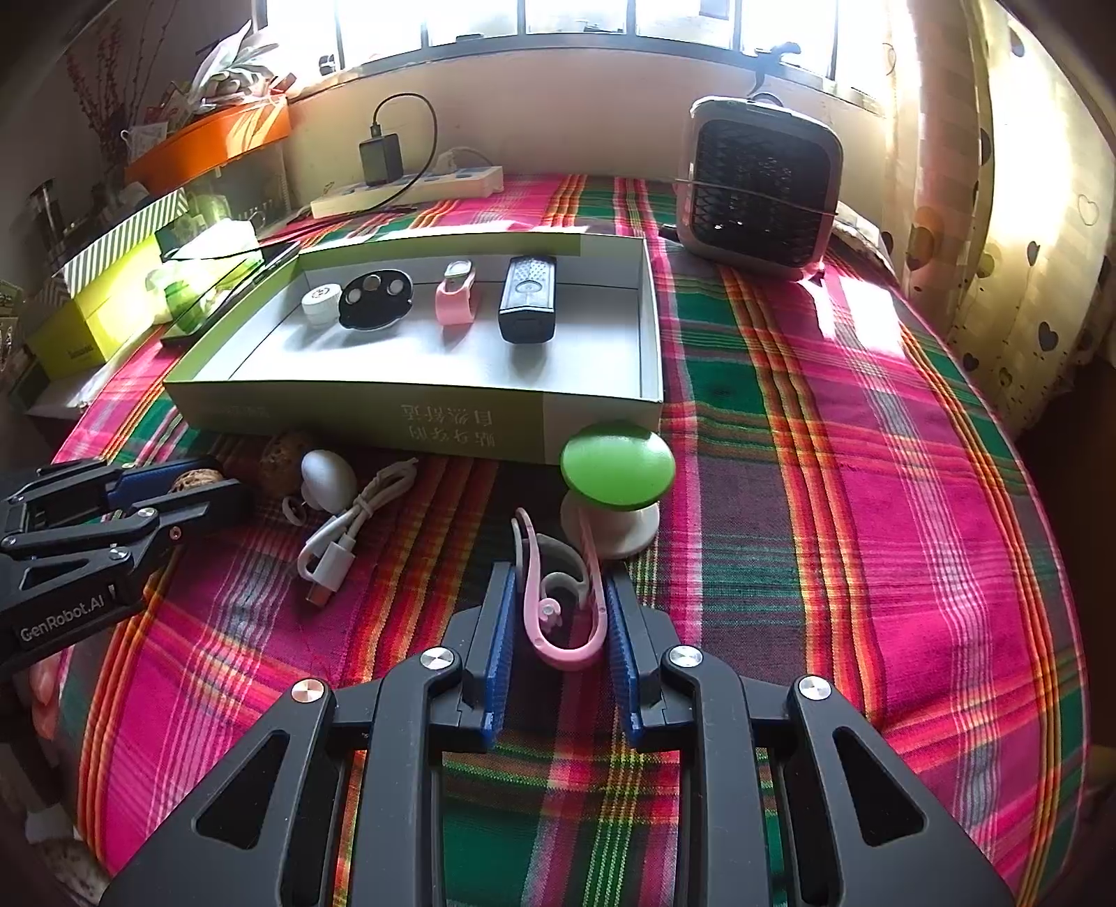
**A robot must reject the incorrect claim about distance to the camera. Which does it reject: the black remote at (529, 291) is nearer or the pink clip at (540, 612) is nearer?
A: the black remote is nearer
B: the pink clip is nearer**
A

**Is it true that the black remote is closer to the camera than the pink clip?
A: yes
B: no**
B

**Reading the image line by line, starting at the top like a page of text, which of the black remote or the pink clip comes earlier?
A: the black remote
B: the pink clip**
A

